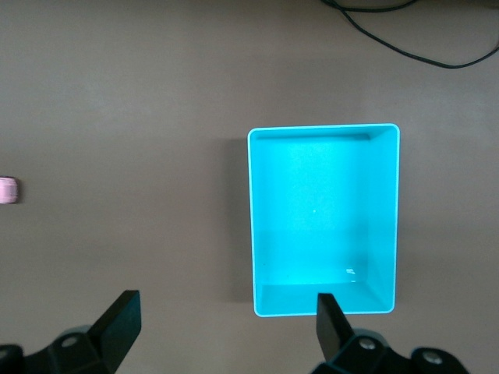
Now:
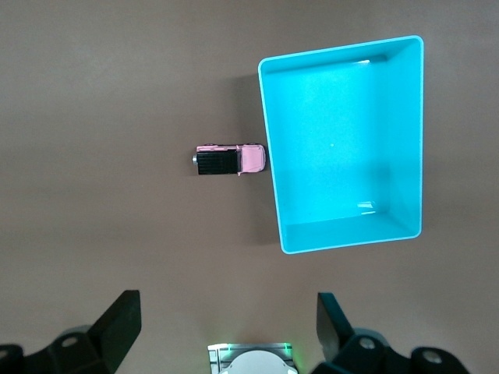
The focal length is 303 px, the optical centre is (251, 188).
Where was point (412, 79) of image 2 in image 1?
[388, 160]
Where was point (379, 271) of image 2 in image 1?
hidden
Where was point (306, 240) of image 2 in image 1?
[279, 303]
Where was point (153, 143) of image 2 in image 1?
[143, 190]
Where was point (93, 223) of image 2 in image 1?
[70, 261]
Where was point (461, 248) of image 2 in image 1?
[436, 328]
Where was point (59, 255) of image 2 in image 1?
[27, 290]
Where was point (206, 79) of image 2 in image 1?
[201, 136]
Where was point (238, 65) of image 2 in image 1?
[233, 128]
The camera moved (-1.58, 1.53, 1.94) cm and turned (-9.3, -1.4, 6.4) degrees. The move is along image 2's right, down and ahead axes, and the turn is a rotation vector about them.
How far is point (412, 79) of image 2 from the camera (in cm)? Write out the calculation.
Match in image 1: (388, 160)
Lens distortion: small
Without the rotation = (388, 160) rotated by (9.3, 1.4, -6.4) degrees = (395, 92)
Disparity in x = 395 - 412 = -17 px
Pixels from centre = 395 - 251 = 144 px
Depth = (focal length * move right - pixels from centre * move ahead) / disparity = (303 * (-1.58) - 144 * 1.94) / (-17) = (-478.74 - 279.36) / (-17) = -758.1 / (-17) = 44.6 cm
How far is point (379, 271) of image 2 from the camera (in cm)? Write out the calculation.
Match in image 1: hidden, so can't triangulate
Depth by eye: about 63.6 cm
